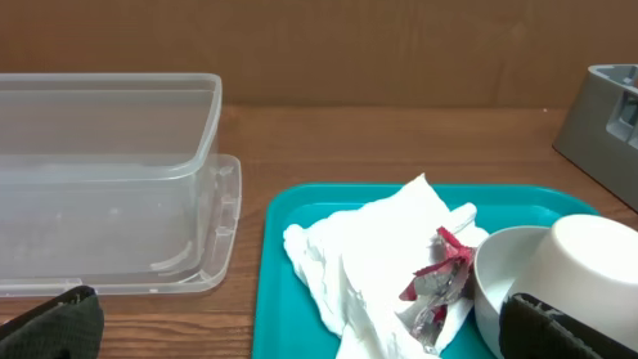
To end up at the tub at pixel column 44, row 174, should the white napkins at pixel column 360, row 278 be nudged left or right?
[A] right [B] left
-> B
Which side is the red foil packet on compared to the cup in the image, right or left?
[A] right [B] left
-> B
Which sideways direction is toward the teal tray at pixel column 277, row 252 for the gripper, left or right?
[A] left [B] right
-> A
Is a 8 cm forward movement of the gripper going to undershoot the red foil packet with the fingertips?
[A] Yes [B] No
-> A
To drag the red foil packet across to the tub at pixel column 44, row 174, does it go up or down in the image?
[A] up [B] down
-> A
